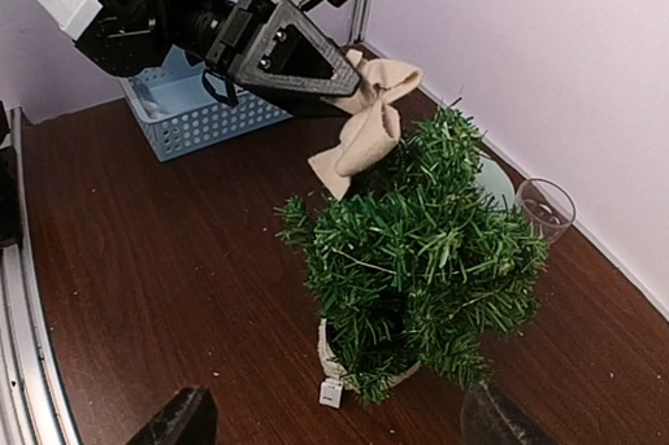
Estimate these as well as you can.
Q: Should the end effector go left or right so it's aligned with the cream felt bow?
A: Looks like right.
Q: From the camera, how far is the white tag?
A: 14.6 inches.
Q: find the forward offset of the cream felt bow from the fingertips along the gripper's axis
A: About 7.5 inches along the axis.
